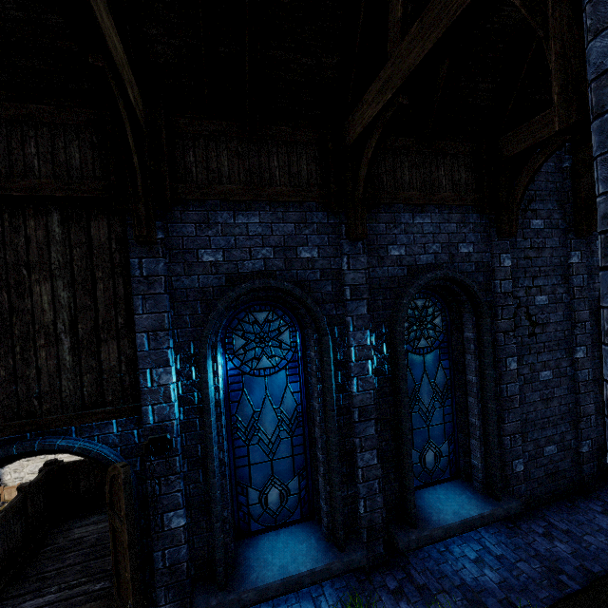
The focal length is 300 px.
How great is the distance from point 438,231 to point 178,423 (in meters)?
5.15

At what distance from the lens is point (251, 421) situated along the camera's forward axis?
4.84 m

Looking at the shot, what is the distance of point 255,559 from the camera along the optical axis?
4.48 meters

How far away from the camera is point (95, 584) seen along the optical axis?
196 inches

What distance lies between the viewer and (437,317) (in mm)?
5820

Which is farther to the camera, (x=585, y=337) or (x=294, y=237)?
(x=585, y=337)

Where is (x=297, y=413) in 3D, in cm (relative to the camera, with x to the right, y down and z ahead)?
(-10, 182, 505)

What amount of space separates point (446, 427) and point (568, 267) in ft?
13.5

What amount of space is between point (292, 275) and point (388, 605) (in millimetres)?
4928

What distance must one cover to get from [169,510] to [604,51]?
5.80 metres

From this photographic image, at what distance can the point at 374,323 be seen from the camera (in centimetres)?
500

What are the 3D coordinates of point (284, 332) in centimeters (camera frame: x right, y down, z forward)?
(-32, 48, 500)

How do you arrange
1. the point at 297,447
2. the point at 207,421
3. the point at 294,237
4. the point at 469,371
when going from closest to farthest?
1. the point at 207,421
2. the point at 294,237
3. the point at 297,447
4. the point at 469,371

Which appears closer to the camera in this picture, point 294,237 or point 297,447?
point 294,237

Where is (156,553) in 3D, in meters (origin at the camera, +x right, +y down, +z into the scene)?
(-1.96, 3.30, 4.03)

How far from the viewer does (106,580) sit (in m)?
5.03

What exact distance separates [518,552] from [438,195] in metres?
6.12

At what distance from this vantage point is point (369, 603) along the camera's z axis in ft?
14.3

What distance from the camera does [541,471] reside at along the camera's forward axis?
6.00 m

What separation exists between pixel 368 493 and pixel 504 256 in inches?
191

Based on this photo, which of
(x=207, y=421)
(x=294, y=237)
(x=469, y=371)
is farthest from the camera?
(x=469, y=371)

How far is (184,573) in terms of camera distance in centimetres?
412

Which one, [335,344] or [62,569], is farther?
[62,569]
